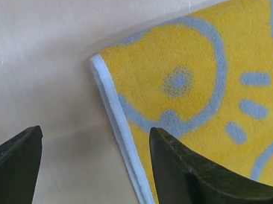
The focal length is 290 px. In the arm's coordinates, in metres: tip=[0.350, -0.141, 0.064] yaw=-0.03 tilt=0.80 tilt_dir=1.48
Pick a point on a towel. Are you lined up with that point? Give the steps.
Towel: at (238, 89)
Going straight down, the gripper lands at: (93, 118)
Error right in the picture ≈ 0.097 m
Error up in the picture ≈ 0.019 m
Picture right, in the arm's axes = (cos(yaw), sin(yaw)) = (cos(-0.03), sin(-0.03)) = (1.000, -0.030)
Picture up, in the arm's axes = (-sin(yaw), cos(yaw)) = (0.030, 1.000)
Move = error right × picture right + error up × picture up = 0.097 × (1.000, -0.030) + 0.019 × (0.030, 1.000) = (0.098, 0.016) m
New position = tip + move = (0.350, -0.141) + (0.098, 0.016) = (0.448, -0.125) m
Distance to move = √(0.098² + 0.016²) = 0.099 m
Lined up (within 0.02 m)? 0.099 ≥ 0.02, so no
